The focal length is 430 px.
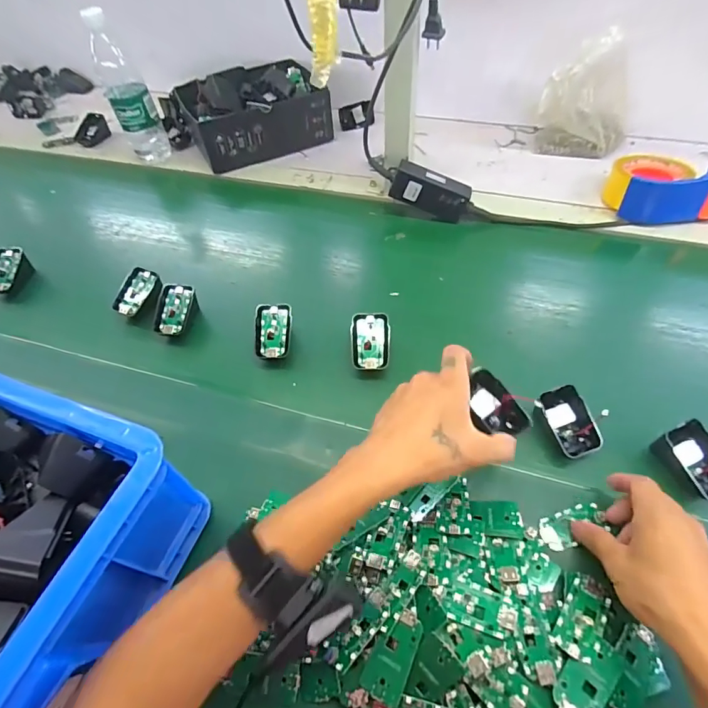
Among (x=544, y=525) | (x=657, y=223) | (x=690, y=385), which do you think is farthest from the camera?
(x=657, y=223)

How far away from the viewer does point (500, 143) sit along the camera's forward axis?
0.789 meters

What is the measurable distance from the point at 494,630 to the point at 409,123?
0.611m

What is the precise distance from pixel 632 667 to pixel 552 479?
158 mm

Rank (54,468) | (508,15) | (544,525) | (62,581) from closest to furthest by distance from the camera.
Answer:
(62,581)
(54,468)
(544,525)
(508,15)

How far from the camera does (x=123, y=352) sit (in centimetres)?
57.8

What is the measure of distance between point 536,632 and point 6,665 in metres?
0.352

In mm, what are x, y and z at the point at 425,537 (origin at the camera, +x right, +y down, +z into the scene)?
(64, 164, 385)

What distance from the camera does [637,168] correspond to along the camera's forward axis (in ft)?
2.130

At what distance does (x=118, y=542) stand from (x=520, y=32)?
960mm

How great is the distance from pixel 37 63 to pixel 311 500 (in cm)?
133.3

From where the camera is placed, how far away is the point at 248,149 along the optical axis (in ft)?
2.495

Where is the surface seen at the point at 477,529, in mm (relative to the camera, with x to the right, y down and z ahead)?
(111, 158, 387)

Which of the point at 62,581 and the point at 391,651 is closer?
the point at 62,581

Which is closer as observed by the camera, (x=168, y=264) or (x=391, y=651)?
(x=391, y=651)

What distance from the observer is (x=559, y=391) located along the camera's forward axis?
44.5cm

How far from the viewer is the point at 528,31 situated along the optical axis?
29.88 inches

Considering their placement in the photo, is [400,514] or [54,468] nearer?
[54,468]

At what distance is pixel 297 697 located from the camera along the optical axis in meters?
0.340

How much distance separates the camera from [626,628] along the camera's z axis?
0.341m

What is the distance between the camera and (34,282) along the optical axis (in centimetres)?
66.7

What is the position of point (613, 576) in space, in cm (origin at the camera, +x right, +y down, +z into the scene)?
(19.9, 17.1, 33.0)

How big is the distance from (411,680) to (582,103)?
79.5 centimetres
